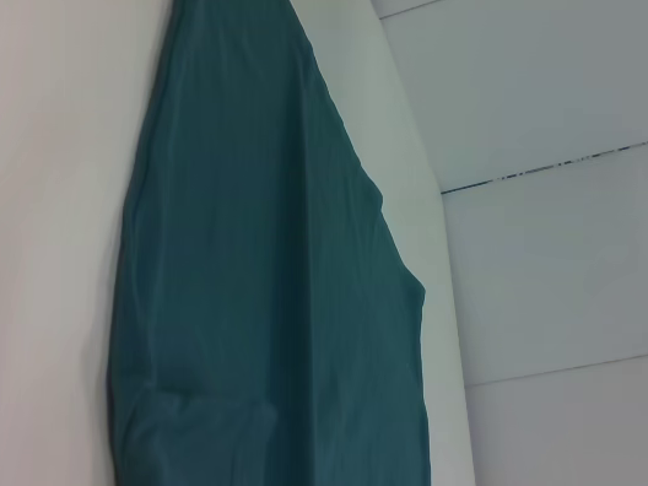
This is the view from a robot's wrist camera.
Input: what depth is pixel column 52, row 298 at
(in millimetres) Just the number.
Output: 250
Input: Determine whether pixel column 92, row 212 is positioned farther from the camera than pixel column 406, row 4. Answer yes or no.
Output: no
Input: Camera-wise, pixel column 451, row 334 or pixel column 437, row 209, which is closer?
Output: pixel column 451, row 334
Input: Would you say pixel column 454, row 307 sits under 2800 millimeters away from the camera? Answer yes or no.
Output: yes
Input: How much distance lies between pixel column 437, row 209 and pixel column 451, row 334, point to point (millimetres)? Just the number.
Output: 266
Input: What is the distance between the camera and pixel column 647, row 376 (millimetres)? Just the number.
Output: 1047
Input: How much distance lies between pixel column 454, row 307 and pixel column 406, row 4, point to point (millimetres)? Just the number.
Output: 485
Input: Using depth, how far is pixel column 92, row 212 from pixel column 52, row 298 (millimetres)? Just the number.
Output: 43
